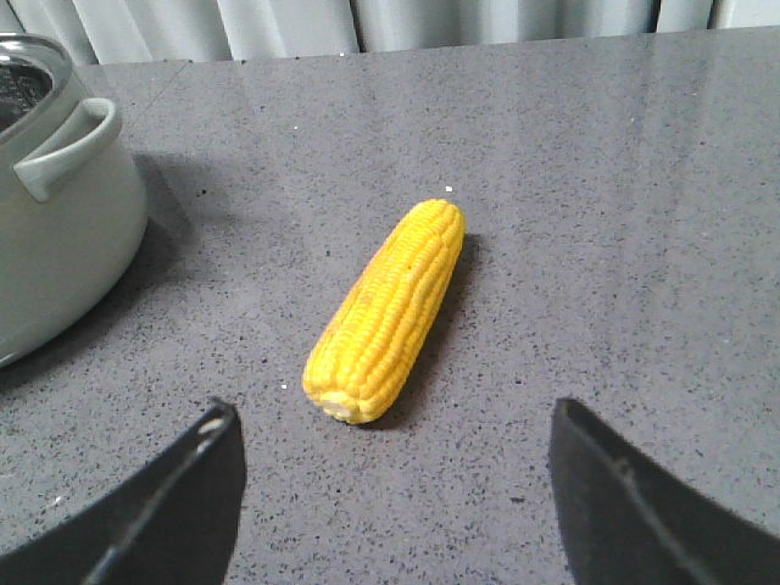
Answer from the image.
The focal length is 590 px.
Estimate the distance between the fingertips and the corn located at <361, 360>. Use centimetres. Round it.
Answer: Close to 17 centimetres.
